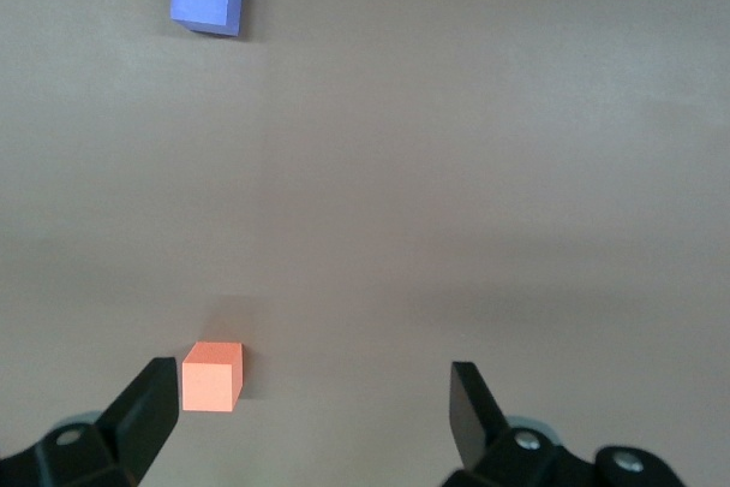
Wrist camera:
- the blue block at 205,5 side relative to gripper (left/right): Left
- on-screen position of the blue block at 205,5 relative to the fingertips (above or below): Above
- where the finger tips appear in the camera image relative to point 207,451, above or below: Above
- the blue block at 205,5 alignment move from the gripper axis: 13.6 cm to the left, 22.5 cm up
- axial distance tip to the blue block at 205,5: 35.2 cm
